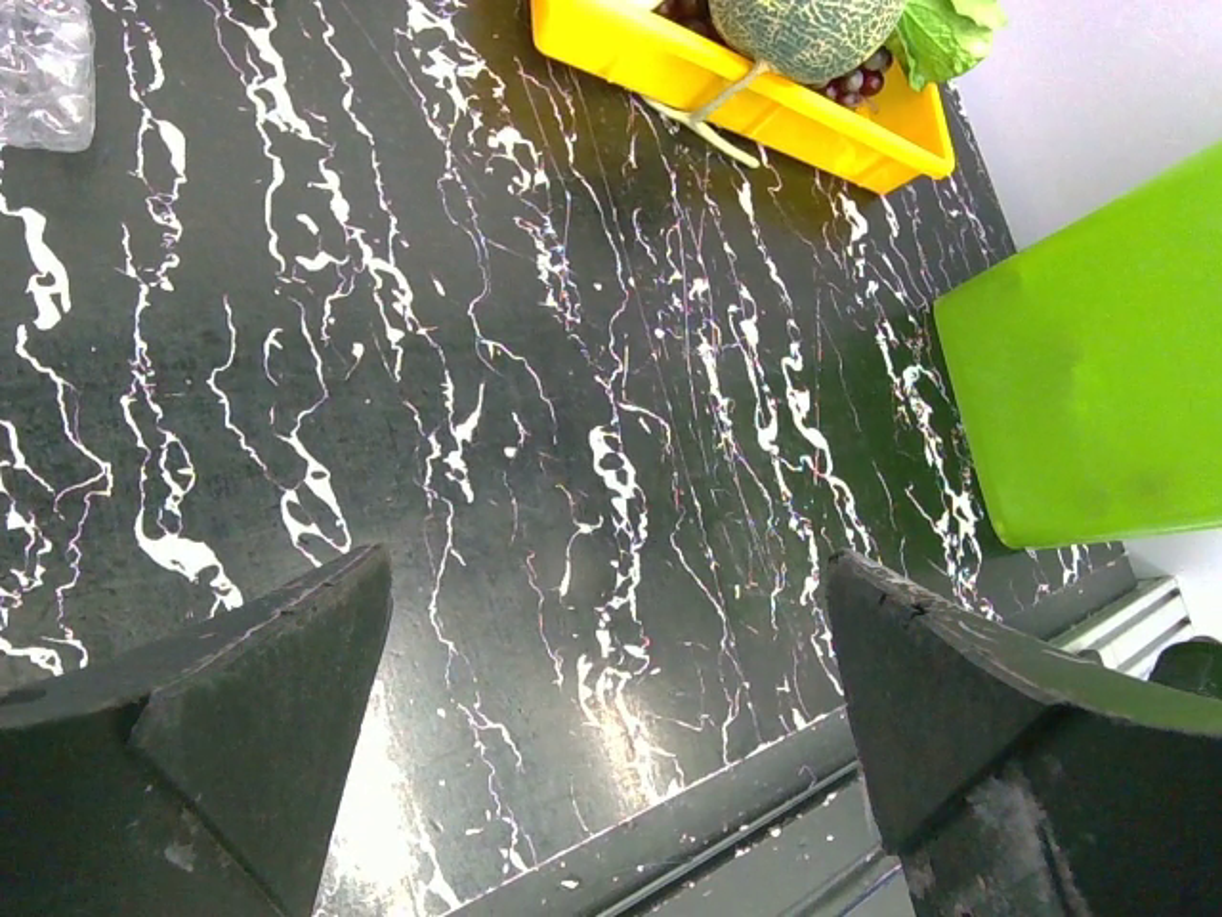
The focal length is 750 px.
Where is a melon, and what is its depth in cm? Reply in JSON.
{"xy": [812, 39], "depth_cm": 42.4}
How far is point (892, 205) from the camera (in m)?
0.656
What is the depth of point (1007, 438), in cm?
59.6
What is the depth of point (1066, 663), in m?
0.088
